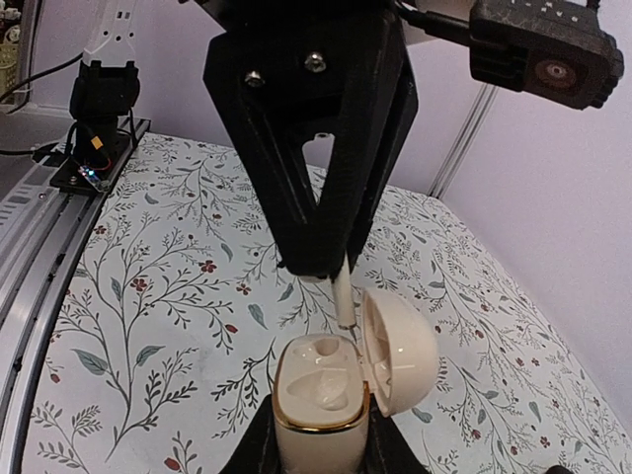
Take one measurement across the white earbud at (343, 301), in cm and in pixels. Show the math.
True size ≈ 1.8 cm
Edge pixels: (339, 269), (347, 328)
Size in the image = sqrt((347 - 339)^2 + (328 - 269)^2) = 60 px
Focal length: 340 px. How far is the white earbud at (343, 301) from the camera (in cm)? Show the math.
Distance from the camera = focal length * true size / size in the image = 340 * 1.8 / 60 = 10.2 cm
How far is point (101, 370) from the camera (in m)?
0.197
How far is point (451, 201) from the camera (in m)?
0.827
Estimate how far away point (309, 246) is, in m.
0.096
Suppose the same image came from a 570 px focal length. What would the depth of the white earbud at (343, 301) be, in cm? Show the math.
Distance from the camera = focal length * true size / size in the image = 570 * 1.8 / 60 = 17.1 cm
